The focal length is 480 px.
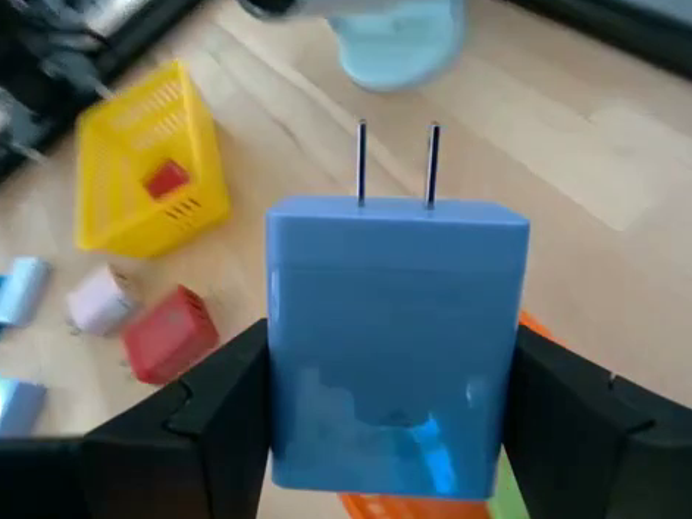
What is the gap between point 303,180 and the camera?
36.5 centimetres

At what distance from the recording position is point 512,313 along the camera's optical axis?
0.079 meters

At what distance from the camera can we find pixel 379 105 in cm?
36.8

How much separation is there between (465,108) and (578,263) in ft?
0.455

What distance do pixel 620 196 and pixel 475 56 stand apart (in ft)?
0.503

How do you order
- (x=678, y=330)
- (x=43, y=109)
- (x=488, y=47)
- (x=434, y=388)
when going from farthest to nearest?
(x=43, y=109) → (x=488, y=47) → (x=678, y=330) → (x=434, y=388)

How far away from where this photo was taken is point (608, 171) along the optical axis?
27.7cm

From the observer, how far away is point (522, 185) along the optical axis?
11.57 inches

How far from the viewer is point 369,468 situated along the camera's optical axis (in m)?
0.087

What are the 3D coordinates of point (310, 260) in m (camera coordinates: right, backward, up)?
(-0.006, -0.080, 0.000)

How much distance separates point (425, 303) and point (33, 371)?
0.425 meters

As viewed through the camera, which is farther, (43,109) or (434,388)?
(43,109)

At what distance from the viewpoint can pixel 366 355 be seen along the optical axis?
0.082 meters

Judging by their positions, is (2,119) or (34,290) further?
(2,119)

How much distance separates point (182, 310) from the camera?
32.2cm

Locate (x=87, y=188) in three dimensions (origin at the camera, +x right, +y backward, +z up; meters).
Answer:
(-0.209, -0.380, 0.057)

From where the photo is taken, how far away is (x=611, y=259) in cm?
25.6

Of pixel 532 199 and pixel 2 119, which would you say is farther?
pixel 2 119

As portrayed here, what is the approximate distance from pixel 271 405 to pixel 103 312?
0.319 m

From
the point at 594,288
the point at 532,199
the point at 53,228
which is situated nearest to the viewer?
the point at 594,288

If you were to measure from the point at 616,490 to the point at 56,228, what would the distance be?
0.521 m

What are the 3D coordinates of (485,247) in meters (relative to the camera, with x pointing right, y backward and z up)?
(0.023, -0.077, 0.002)

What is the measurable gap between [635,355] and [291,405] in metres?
0.212
